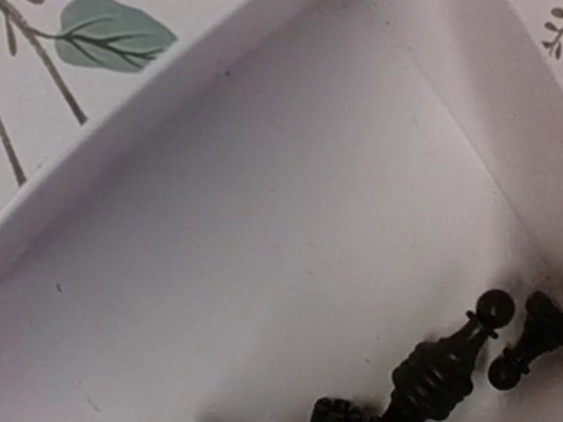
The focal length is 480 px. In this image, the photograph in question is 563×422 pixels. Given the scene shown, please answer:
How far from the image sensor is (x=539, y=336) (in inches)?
3.75

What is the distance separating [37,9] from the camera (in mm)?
81

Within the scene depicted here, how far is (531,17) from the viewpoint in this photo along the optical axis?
0.09 meters

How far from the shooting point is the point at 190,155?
0.09 meters

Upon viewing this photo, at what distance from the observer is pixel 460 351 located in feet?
0.31

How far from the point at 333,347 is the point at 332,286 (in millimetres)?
14

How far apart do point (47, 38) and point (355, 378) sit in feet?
0.31

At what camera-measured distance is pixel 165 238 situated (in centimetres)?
9.1

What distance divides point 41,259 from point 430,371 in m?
0.08

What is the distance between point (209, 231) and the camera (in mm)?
92

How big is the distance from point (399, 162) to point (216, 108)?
3.7 centimetres

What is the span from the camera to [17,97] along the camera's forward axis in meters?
0.08

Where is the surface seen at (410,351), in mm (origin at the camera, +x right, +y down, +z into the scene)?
(28, 31, 101)

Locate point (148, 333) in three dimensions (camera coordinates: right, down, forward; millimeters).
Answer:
(-27, 25, 93)

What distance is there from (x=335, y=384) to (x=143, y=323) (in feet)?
0.14

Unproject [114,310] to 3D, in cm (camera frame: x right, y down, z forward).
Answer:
(-3.4, 2.0, 9.2)

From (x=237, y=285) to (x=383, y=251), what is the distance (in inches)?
1.18

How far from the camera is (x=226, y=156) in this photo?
90 millimetres
